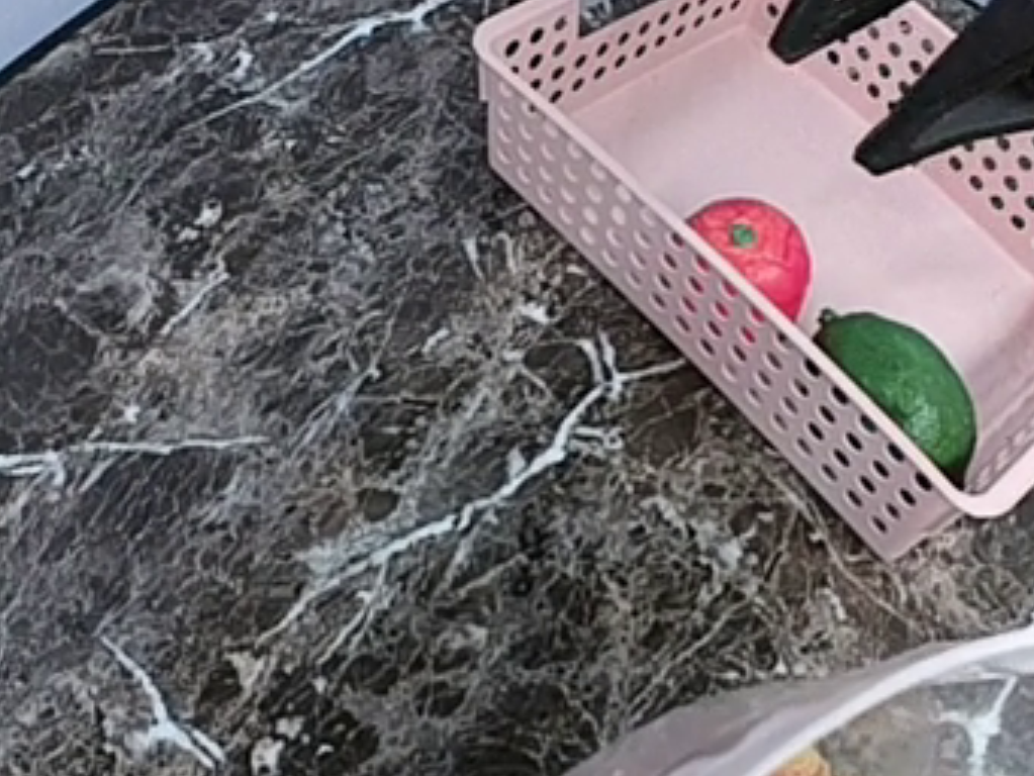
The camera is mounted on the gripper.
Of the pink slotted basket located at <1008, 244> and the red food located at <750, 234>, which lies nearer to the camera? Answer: the red food
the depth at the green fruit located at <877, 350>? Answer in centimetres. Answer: 38.7cm
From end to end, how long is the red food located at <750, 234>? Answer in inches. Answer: 2.1in
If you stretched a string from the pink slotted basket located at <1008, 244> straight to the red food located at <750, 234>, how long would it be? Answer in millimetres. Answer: 184mm
